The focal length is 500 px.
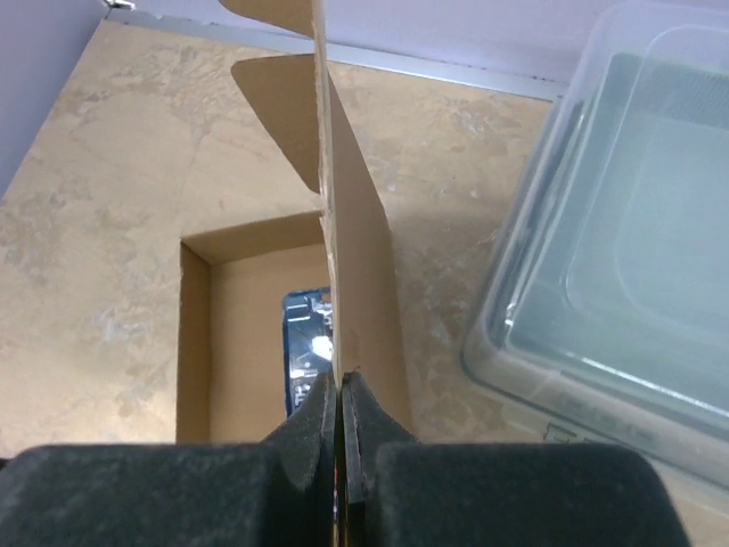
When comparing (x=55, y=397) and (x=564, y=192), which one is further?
(x=55, y=397)

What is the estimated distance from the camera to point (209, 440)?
43.6 cm

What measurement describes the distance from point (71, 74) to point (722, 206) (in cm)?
69.9

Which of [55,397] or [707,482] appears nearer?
[707,482]

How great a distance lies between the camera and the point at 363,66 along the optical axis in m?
0.519

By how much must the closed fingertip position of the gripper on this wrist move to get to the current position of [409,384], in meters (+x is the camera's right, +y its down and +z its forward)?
(0.044, 0.065, 0.269)

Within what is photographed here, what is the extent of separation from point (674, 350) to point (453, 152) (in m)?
0.316

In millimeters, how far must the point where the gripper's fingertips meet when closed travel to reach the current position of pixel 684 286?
145

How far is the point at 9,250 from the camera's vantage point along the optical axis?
1.771 ft

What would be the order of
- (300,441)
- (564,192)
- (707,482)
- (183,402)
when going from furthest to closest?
1. (183,402)
2. (707,482)
3. (564,192)
4. (300,441)

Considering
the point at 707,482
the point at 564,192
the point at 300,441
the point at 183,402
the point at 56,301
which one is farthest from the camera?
the point at 56,301

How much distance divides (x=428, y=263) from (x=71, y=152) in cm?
43.7

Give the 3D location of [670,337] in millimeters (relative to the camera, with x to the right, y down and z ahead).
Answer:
(118, 25, 193)

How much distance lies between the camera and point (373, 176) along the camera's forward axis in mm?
478

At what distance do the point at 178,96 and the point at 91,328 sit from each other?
10.77 inches

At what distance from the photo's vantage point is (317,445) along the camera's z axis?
3.31 inches

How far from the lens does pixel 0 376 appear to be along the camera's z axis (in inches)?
19.48

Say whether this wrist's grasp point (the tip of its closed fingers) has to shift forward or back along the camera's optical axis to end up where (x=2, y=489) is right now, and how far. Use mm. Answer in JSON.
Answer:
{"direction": "back", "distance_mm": 115}

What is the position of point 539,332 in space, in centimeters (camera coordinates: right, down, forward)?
(7.3, 2.5, 21.0)

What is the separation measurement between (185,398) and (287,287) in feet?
0.432

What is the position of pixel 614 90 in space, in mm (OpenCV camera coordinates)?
(117, -86, 236)

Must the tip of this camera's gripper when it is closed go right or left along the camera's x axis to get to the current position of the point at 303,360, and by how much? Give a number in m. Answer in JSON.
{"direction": "left", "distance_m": 0.046}

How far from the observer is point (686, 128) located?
22.2 cm

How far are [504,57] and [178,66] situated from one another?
363mm

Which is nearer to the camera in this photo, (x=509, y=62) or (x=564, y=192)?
(x=564, y=192)

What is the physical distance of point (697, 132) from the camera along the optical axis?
0.220 m

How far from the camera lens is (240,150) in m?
0.517
